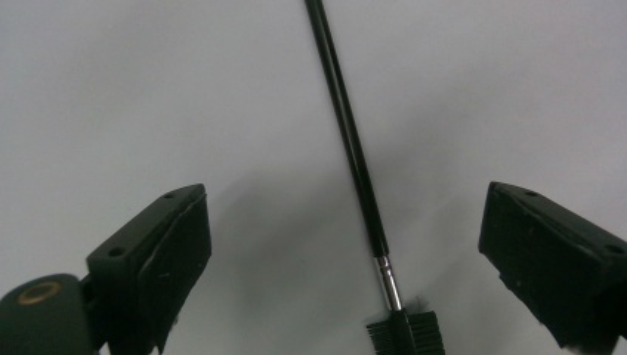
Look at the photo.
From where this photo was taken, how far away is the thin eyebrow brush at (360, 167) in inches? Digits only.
4.6
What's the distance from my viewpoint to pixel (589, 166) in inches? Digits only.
4.7
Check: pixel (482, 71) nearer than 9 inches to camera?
yes
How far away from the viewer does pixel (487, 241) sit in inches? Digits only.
3.5
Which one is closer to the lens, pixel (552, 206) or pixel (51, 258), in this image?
pixel (552, 206)
